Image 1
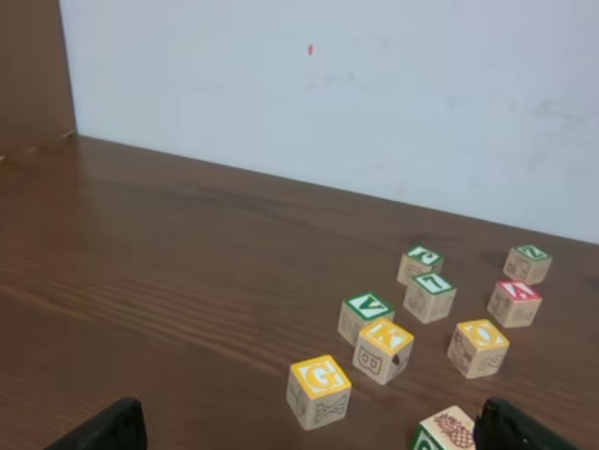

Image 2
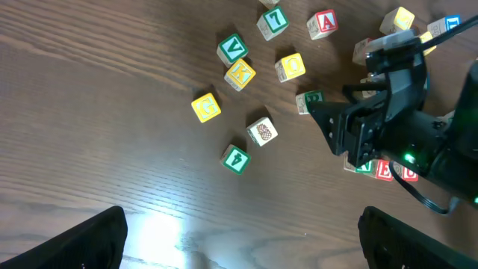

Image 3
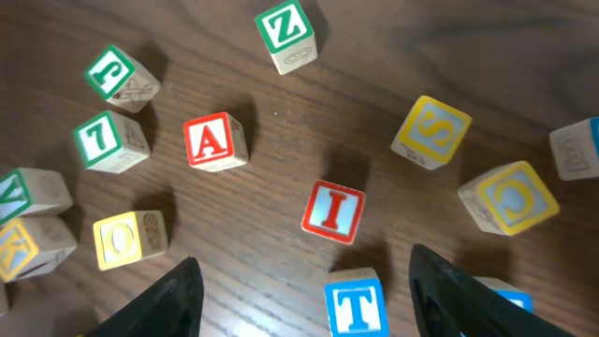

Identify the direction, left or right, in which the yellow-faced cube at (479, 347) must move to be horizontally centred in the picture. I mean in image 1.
Left
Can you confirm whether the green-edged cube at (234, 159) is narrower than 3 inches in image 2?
Yes
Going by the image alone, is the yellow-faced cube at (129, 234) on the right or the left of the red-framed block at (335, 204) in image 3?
Left
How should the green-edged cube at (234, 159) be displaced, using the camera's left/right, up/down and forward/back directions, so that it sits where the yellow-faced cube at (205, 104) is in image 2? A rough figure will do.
2 inches to the left; 3 inches up; 0 inches back
